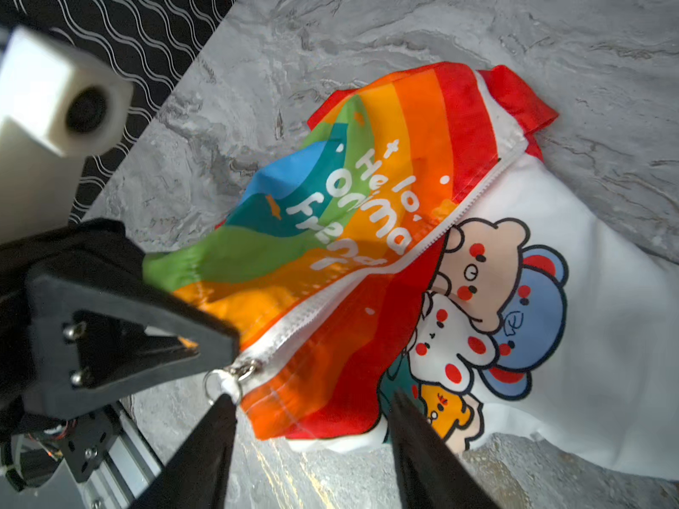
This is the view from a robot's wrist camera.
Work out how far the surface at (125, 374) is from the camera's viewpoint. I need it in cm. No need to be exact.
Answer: 12 centimeters
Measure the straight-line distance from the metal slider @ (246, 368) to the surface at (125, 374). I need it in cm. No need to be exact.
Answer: 5 centimeters
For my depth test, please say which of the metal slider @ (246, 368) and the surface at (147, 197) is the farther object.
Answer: the surface at (147, 197)
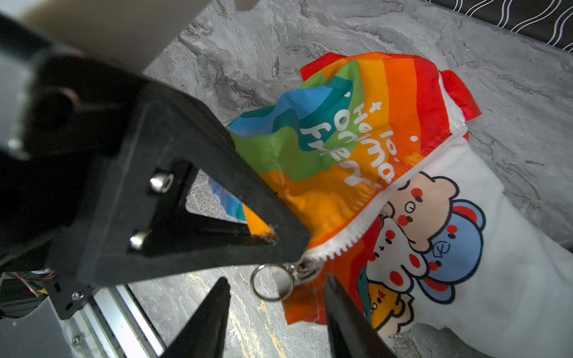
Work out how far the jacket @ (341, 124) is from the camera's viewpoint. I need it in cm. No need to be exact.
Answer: 22 centimeters
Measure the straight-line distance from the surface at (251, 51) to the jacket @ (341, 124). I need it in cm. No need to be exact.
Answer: 29 centimeters
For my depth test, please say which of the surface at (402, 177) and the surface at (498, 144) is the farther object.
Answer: the surface at (498, 144)
